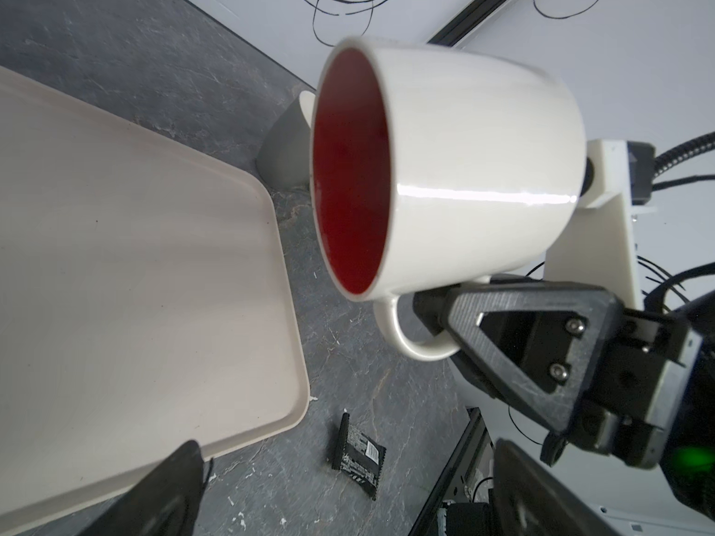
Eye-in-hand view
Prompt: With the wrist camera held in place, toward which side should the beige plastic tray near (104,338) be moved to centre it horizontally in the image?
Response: right

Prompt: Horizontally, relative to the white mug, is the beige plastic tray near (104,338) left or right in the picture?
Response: left

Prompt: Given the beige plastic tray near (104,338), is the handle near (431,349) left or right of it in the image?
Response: right

